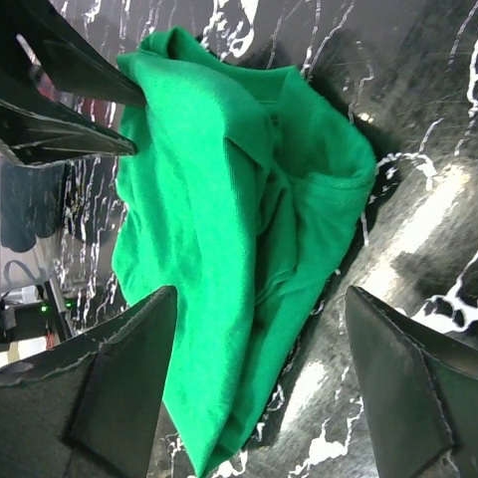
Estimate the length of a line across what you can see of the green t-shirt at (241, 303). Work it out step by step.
Real size ≈ 22.2 cm
Opposite edges: (238, 449), (247, 70)
Size in pixels = sqrt((247 - 238)^2 + (449 - 70)^2) = 379 px
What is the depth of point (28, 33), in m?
0.257
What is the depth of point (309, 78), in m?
0.191
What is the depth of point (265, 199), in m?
0.183
